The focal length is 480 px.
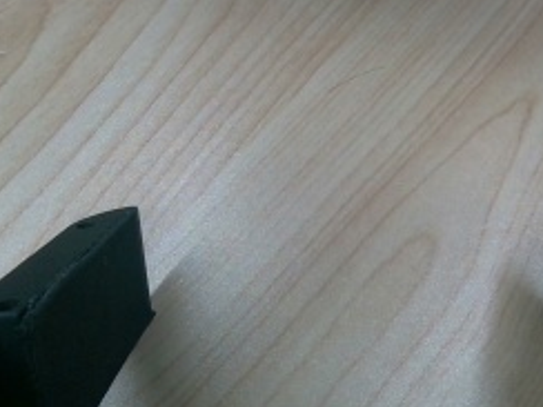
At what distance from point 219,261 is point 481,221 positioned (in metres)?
0.060

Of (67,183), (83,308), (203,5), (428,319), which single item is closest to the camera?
(83,308)

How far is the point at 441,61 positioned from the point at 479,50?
12 millimetres

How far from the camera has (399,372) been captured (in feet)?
0.304

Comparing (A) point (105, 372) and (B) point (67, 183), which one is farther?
(B) point (67, 183)

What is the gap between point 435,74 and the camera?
0.127 meters

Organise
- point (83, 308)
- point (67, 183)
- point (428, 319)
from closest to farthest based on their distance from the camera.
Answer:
point (83, 308) < point (428, 319) < point (67, 183)

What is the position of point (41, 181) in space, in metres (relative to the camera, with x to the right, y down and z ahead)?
(-0.054, -0.005, 0.120)

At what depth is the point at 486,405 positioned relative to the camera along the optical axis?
0.088 m

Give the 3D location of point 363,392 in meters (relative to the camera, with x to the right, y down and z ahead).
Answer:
(0.018, 0.037, 0.091)

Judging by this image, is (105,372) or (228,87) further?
(228,87)

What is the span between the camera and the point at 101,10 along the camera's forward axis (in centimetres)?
14.6

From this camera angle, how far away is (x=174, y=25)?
0.141m

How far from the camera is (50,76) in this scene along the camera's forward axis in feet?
0.442

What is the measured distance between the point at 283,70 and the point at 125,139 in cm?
4.5

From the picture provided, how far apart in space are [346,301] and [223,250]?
0.029 metres

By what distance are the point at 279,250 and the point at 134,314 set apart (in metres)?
0.034

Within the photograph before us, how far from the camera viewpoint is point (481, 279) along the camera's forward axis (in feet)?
0.329

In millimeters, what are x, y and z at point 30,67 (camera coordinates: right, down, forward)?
(-64, -36, 137)

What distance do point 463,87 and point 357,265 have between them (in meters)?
0.058

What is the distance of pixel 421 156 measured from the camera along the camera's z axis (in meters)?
0.116

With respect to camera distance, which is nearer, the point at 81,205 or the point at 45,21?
the point at 81,205

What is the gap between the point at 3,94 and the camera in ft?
0.436
